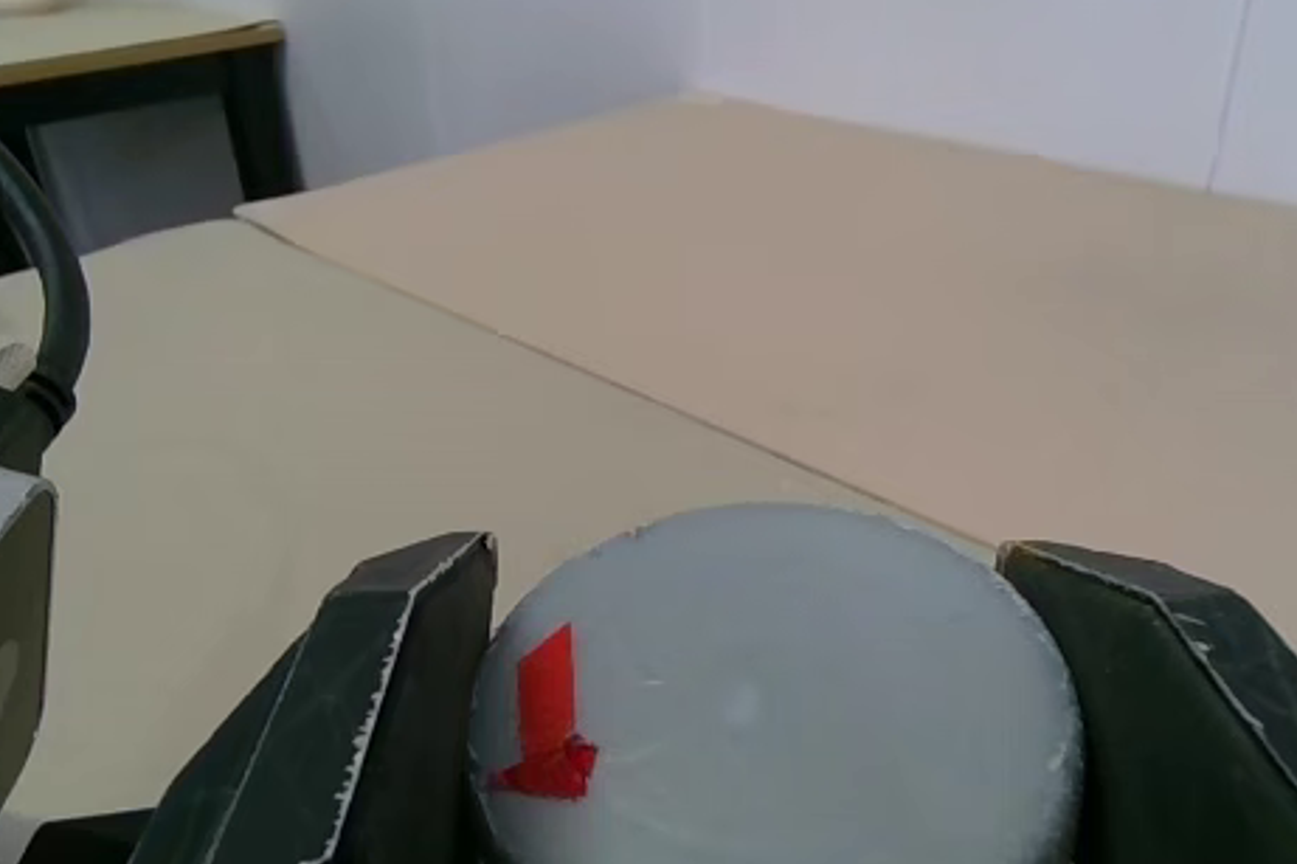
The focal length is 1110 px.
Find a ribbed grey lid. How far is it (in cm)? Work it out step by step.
Location: (811, 842)
Endpoints: (474, 775), (1078, 775)
Size in the image = 1078 - 474 = 604 px
True size: about 4.3 cm
Depth = focal length * true size / size in the image = 1110 * 4.3 / 604 = 7.9 cm
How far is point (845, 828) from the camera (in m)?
0.07
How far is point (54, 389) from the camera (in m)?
0.13
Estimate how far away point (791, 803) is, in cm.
7.6
